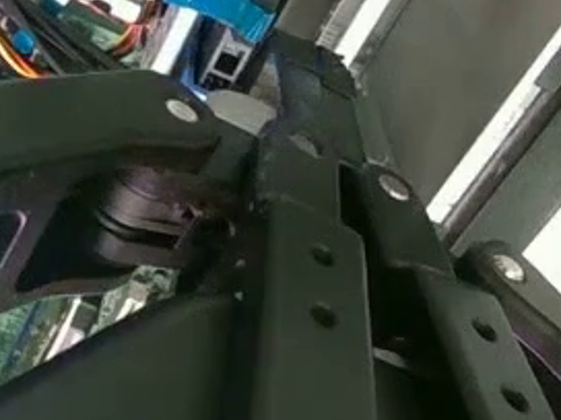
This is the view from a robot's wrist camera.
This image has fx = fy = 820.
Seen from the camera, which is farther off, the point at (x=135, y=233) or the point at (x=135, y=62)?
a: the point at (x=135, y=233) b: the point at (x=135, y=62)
b: the point at (x=135, y=62)
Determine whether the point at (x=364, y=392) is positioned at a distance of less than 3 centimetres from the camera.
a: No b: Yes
a: No
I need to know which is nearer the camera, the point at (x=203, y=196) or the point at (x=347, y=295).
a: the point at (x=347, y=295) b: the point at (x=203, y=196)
a: the point at (x=347, y=295)
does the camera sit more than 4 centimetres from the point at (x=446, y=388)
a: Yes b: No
a: Yes
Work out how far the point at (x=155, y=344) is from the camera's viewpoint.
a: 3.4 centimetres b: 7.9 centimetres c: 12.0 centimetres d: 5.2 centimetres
b: 7.9 centimetres
